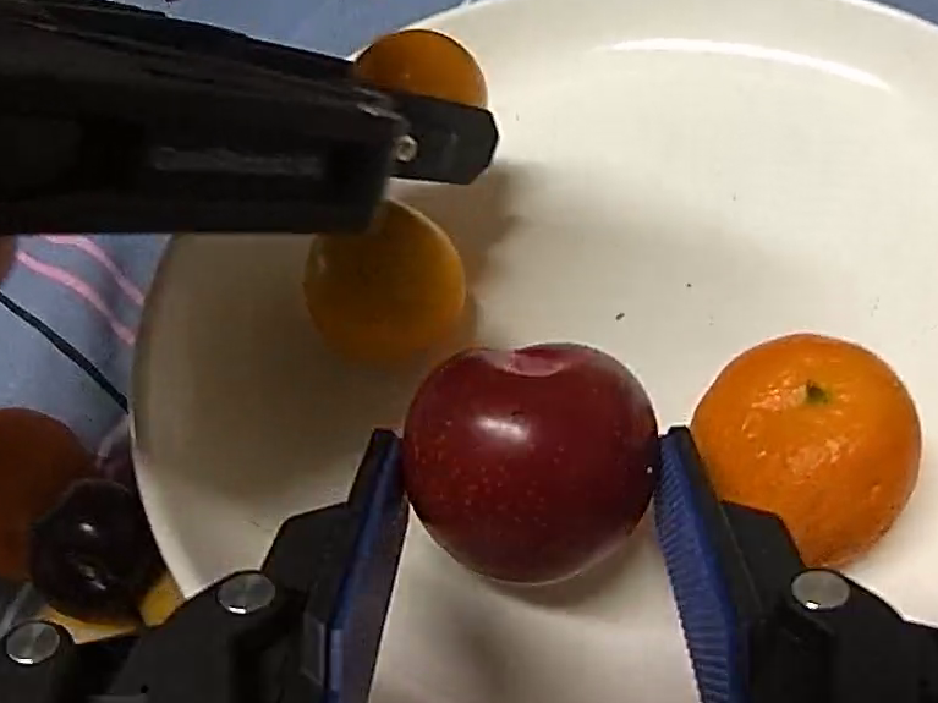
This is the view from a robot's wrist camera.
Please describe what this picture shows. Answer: A gripper holds a shiny dark red fruit over a white plate on which other, orange-coloured fruits rest, with a blue patterned cloth beneath.
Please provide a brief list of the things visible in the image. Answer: Gripper, red and orange fruits, white plate, blue cloth
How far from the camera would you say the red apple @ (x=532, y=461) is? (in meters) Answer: 0.106 m
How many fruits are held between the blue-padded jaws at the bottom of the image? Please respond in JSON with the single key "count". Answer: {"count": 1}
